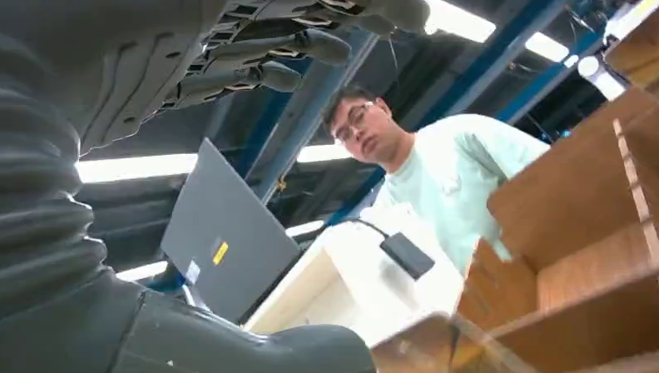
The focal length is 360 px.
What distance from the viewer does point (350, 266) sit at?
472mm

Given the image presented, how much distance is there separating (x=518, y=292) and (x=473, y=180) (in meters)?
0.631

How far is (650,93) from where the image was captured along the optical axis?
0.487 ft

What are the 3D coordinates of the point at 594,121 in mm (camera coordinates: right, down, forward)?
(147, -36, 190)

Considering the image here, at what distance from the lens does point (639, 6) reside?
1372 millimetres

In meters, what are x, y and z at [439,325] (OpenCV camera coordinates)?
(0.033, 0.041, 0.104)

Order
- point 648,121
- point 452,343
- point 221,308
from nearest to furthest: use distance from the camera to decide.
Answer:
1. point 452,343
2. point 648,121
3. point 221,308

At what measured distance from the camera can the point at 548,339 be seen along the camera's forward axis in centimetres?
12.0

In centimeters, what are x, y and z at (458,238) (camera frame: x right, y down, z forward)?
(29.4, 11.8, 79.9)

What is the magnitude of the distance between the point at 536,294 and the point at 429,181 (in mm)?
662

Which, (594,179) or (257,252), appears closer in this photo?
(594,179)

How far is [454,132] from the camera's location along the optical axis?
826 mm

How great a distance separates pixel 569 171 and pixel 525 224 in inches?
1.66

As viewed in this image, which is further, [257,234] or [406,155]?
[406,155]

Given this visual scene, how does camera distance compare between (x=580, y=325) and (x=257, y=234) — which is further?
(x=257, y=234)

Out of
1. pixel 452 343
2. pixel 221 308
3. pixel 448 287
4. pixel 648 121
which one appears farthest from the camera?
pixel 221 308

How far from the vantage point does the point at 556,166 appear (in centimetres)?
20.6

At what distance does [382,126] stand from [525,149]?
331 mm

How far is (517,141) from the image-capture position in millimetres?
738

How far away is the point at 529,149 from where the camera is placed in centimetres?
71.7

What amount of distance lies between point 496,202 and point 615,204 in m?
0.065

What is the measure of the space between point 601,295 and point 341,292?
26.92 inches

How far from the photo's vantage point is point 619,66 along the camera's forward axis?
0.149 m
